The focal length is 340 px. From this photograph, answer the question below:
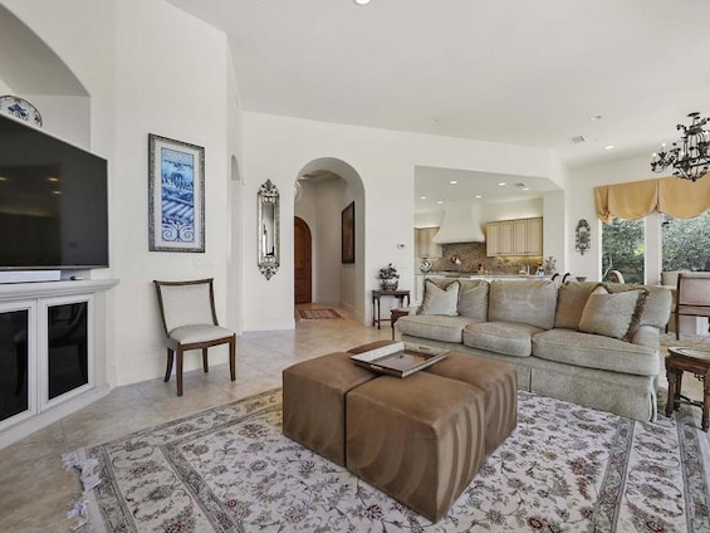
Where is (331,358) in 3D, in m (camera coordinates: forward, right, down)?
(2.20, -0.15, 0.60)

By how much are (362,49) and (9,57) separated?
2.98 metres

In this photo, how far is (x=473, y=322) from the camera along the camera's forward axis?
3416 millimetres

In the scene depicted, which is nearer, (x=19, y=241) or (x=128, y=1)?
(x=19, y=241)

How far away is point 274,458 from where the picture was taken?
1874mm

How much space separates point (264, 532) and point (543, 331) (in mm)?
2670

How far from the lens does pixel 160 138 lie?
314 centimetres

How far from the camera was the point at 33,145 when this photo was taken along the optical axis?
2210mm

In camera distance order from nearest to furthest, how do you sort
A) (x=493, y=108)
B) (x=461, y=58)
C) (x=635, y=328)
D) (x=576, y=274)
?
(x=635, y=328), (x=461, y=58), (x=493, y=108), (x=576, y=274)

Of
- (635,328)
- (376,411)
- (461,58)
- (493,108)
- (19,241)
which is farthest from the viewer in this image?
(493,108)

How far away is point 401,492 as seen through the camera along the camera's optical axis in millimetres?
1496

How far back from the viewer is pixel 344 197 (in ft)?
24.5

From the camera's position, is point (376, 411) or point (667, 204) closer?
point (376, 411)

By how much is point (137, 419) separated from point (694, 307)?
22.0ft

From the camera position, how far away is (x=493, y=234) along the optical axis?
8995 mm

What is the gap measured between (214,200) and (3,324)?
1935mm

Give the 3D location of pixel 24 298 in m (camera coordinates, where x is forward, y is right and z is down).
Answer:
(2.17, -2.09, 0.20)

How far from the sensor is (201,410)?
2.49m

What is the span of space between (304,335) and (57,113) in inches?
141

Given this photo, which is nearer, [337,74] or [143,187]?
[143,187]

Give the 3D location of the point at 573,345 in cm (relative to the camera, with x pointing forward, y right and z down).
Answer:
(257, 166, 59)

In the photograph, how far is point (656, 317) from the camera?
2.68 meters

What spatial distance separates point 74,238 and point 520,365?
11.8ft
